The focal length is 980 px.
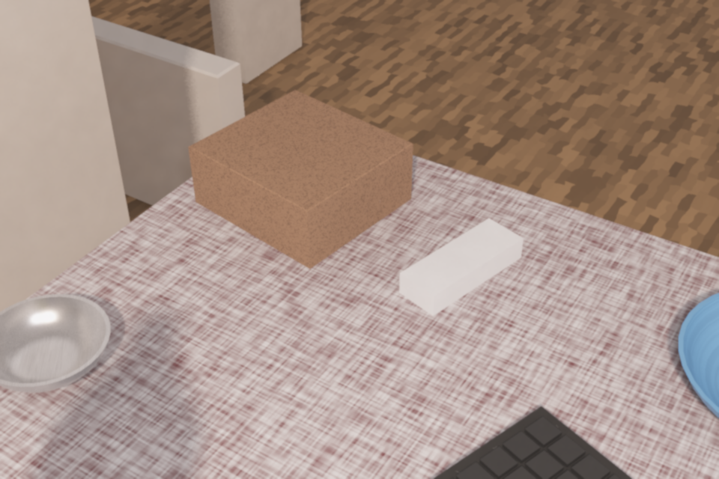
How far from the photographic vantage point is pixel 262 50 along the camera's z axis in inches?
93.84

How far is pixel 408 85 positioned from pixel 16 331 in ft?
5.827

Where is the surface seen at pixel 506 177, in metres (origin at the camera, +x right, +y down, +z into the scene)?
(0.308, -0.129, 2.056)

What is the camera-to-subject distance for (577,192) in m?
2.011

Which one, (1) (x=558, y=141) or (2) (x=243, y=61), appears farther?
(2) (x=243, y=61)

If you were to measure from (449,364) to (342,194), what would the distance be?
6.21 inches

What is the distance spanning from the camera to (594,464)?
1.903 ft

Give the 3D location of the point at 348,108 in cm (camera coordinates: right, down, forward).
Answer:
(-2.5, -30.4, 228.2)

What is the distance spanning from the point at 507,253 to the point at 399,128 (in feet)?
4.904

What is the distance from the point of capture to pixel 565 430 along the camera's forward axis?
0.604 meters

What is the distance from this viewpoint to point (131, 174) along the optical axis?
1.963 metres

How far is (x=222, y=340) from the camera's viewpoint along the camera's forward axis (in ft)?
2.263

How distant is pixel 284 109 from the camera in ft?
2.720

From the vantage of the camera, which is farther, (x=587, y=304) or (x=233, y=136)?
(x=233, y=136)

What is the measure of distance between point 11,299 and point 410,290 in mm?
551

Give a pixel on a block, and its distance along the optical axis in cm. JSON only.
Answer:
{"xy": [460, 266], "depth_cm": 72.2}

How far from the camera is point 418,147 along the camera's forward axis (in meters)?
2.149

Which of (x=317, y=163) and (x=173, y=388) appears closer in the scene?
(x=173, y=388)
